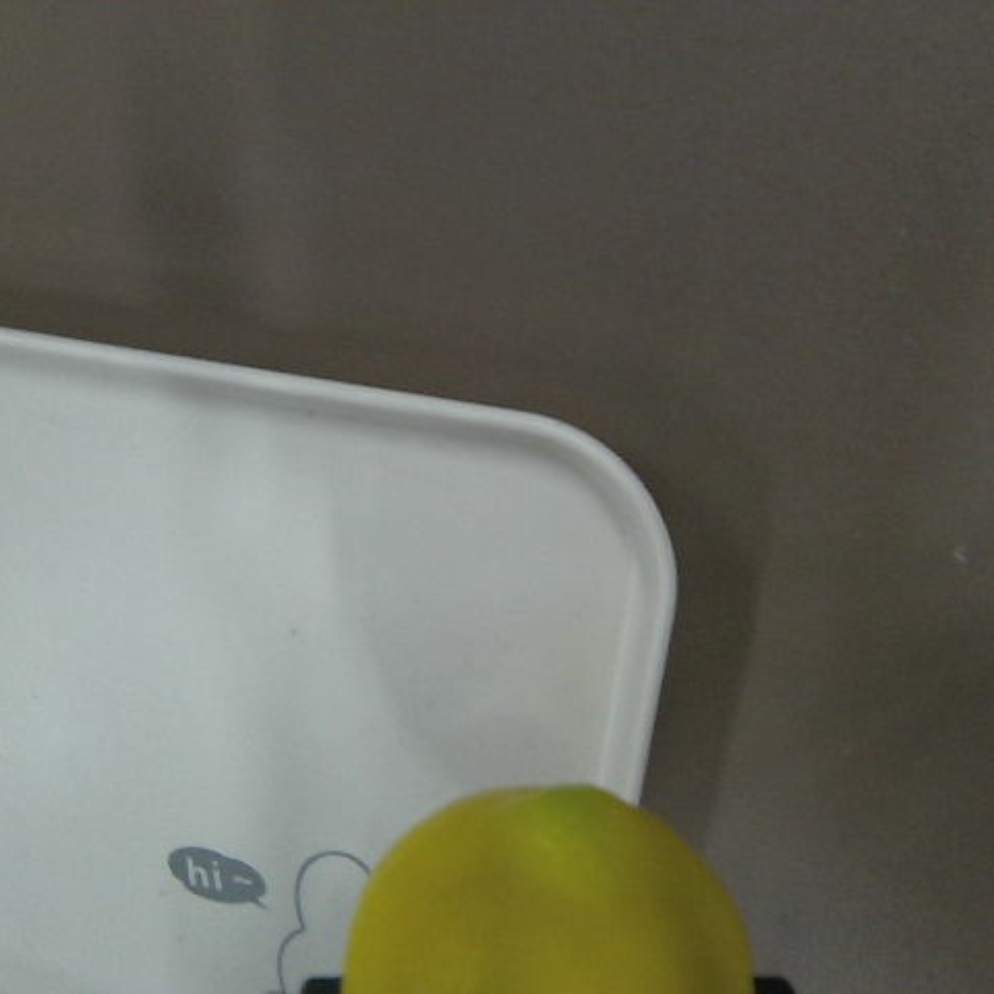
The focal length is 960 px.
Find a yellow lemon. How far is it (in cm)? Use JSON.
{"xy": [537, 889], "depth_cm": 13.3}
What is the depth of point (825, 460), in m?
0.19
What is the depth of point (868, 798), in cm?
20.3
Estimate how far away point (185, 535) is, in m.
0.23
